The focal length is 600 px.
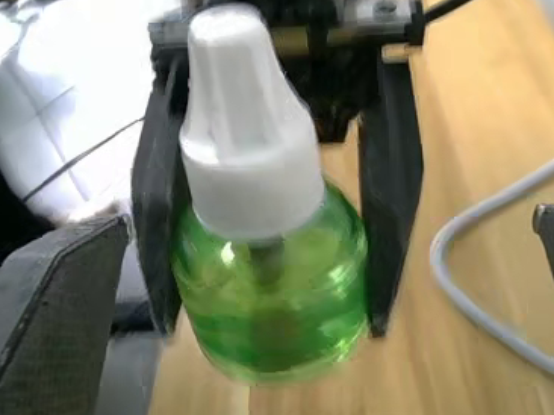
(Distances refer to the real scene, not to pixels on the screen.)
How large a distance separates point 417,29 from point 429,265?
21.4 cm

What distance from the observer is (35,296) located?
0.231 feet

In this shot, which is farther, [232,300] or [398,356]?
[398,356]

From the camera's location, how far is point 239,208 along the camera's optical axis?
0.104m

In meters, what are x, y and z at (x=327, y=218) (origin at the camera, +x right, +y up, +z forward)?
(0.010, -0.002, 0.118)

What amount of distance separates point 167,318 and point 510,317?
0.239 m

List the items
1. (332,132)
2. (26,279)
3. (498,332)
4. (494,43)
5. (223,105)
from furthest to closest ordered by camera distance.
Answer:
(494,43) > (498,332) > (332,132) > (223,105) > (26,279)

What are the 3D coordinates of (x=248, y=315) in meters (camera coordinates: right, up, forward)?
(-0.005, -0.021, 0.116)

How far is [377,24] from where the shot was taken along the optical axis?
14.7 centimetres

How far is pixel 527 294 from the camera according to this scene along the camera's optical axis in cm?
31.6

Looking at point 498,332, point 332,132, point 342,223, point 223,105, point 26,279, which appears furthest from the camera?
point 498,332

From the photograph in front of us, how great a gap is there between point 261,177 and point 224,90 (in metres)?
0.016

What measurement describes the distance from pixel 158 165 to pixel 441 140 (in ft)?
1.009

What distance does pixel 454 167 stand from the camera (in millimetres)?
388

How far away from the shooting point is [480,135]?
403 mm

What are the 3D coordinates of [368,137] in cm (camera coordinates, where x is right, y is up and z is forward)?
(2.2, 1.7, 14.4)

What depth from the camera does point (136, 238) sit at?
13.2 cm

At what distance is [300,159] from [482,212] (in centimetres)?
27.9

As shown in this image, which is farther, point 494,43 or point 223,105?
point 494,43

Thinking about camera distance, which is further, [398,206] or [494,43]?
[494,43]

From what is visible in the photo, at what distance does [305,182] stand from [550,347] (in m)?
0.239

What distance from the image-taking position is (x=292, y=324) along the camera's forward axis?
117 millimetres

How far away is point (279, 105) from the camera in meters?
0.097
